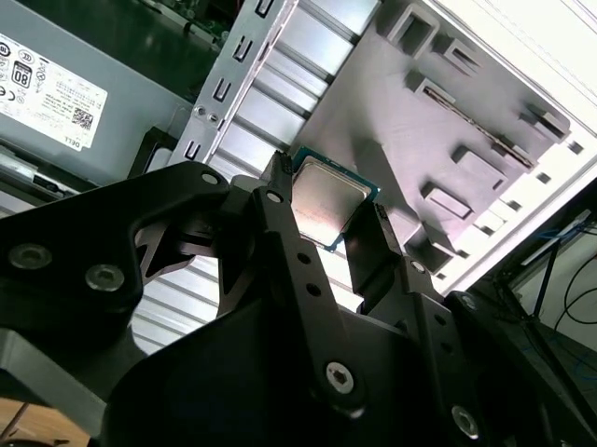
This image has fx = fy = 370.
camera depth of point (325,236): 158 mm
camera depth of point (288,283): 79 mm
sensor-to-point (200,275) distance: 469 mm
farther of point (434,98) and point (393,423): Point (434,98)
